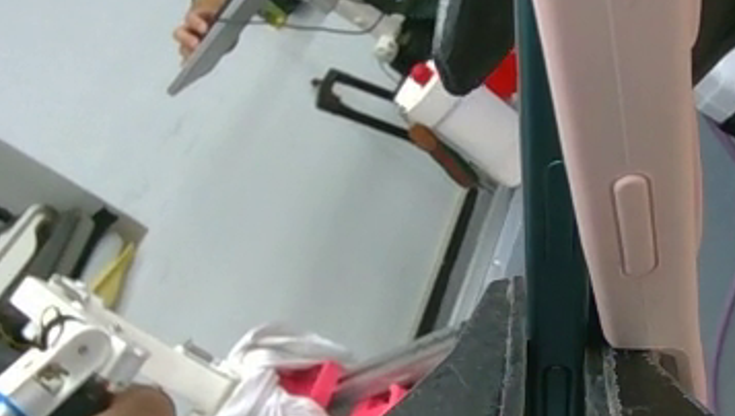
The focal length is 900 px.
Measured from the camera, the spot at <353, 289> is 311.9 centimetres away.
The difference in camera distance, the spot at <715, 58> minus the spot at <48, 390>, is -77.7 centimetres.
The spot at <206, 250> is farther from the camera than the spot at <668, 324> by 280.3 centimetres.
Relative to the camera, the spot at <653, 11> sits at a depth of 6.9 centimetres.
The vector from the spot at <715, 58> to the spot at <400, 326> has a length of 302.7 centimetres.
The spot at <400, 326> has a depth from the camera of 316.5 centimetres.
